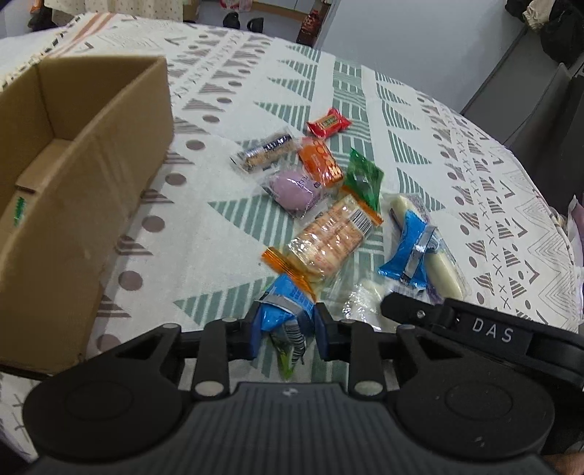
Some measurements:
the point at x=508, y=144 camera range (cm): 90
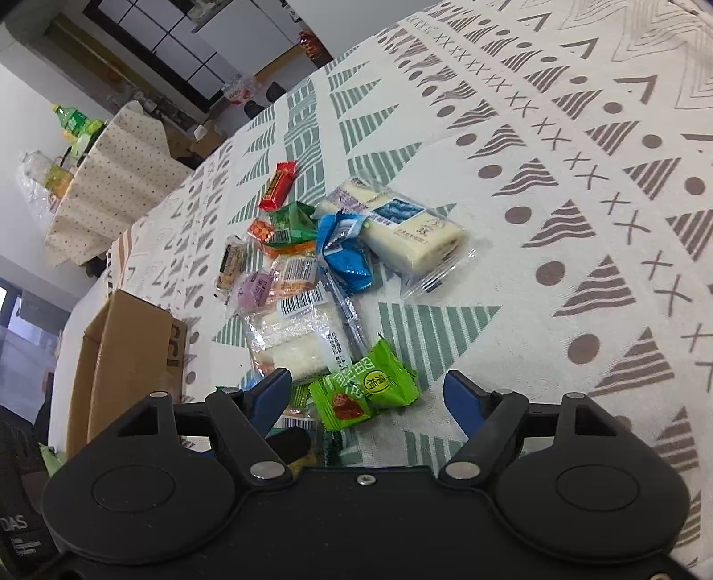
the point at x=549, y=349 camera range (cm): 14
